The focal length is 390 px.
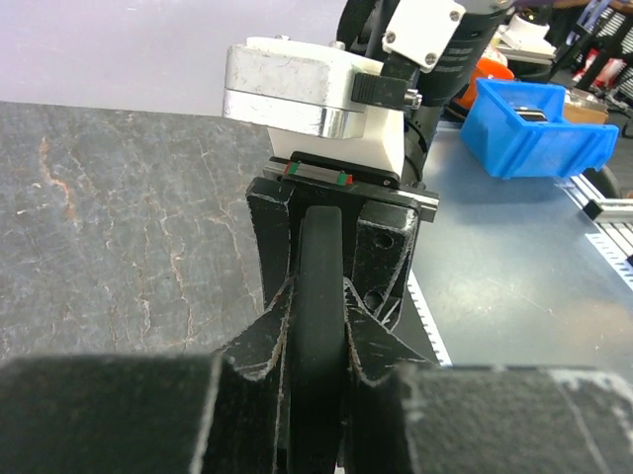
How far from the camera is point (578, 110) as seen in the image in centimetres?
266.3

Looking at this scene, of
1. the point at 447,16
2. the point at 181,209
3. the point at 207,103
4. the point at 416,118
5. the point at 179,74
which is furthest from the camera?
the point at 207,103

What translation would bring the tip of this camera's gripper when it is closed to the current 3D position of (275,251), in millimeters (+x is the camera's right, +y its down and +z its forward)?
(-20, -13, 32)

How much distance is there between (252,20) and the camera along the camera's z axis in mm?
594

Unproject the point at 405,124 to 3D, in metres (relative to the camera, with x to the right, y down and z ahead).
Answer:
(0.046, -0.063, 0.213)

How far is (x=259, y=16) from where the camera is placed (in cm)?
59.2

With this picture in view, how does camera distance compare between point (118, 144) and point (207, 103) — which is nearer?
point (118, 144)

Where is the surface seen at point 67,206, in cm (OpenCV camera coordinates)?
(-30.1, -3.7, 45.3)

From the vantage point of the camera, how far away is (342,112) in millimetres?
116

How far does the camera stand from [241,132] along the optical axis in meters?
0.628

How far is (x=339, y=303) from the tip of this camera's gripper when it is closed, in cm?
5.0

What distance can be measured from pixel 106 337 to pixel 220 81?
18.05 inches

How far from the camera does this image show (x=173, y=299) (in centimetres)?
39.9

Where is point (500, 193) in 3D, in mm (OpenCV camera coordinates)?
(305, -77, 658)

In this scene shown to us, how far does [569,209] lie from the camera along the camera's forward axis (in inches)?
26.18

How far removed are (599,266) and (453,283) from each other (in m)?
0.265

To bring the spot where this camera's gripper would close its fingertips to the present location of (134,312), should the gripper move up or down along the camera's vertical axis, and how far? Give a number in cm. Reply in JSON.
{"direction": "down", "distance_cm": 5.5}

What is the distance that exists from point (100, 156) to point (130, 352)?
0.991 ft

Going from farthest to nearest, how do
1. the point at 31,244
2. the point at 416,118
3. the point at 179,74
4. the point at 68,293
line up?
the point at 179,74, the point at 31,244, the point at 68,293, the point at 416,118

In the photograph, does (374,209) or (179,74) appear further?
(179,74)

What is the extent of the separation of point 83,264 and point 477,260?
1.582 feet

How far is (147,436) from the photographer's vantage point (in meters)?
0.030

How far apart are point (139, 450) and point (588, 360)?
1.806 ft

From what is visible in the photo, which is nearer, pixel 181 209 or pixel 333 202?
pixel 333 202

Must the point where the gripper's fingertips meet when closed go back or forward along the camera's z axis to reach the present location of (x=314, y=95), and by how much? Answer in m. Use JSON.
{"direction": "back", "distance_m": 0.036}

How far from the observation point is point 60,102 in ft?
1.980

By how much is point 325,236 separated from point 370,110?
0.176 feet
